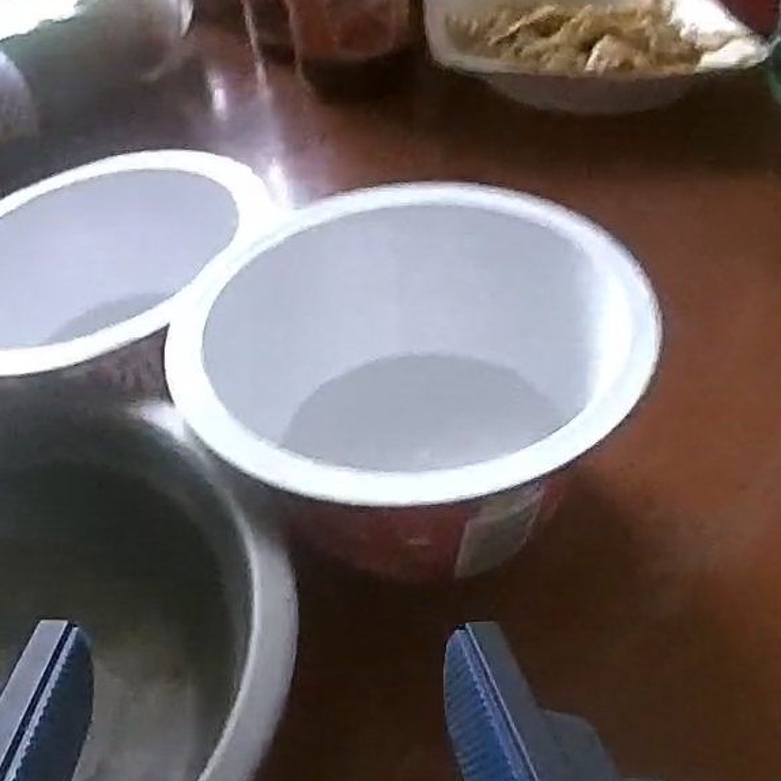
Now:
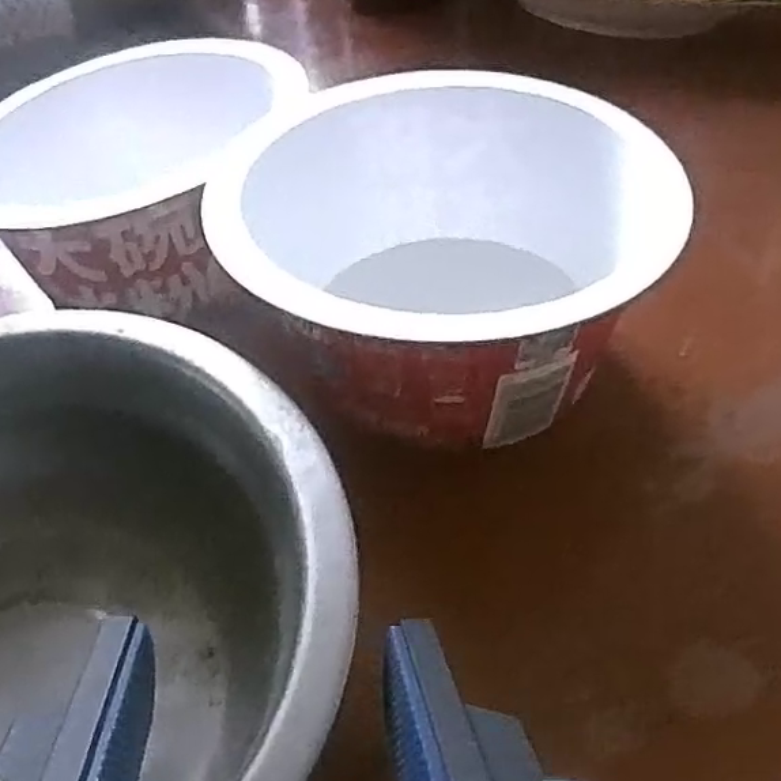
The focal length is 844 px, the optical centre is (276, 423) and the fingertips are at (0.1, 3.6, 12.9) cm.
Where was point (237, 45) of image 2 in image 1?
[199, 159]
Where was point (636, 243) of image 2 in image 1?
[602, 367]
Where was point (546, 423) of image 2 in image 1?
[518, 547]
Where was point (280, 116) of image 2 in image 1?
[243, 245]
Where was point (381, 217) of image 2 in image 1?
[346, 337]
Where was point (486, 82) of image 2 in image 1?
[448, 197]
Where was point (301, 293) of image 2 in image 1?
[265, 452]
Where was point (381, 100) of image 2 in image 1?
[344, 221]
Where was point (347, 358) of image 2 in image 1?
[312, 513]
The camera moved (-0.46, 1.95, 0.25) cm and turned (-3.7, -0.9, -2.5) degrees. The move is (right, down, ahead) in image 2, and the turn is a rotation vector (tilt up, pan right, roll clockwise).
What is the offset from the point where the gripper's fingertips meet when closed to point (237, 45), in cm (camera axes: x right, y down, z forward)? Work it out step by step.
In image 1: (199, 159)
Lens distortion: too large to triangulate
Depth by eye ≈ 25.1 cm
Right of the camera ≈ -1.3 cm
Down from the camera ≈ -12.1 cm
From the fingertips = (right, down, depth) - fingertips = (-1.3, -12.1, 25.1) - (0.1, 3.6, 12.9) = (-1.4, -15.7, 12.2) cm
Between the fingers? no
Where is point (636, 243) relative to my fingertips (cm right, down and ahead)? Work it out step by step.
In image 1: (602, 367)
Lens distortion: too large to triangulate
Depth by eye ≈ 17.4 cm
Right of the camera ≈ 8.1 cm
Down from the camera ≈ -4.0 cm
From the fingertips = (right, down, depth) - fingertips = (8.1, -4.0, 17.4) - (0.1, 3.6, 12.9) = (8.0, -7.6, 4.5) cm
Between the fingers? no
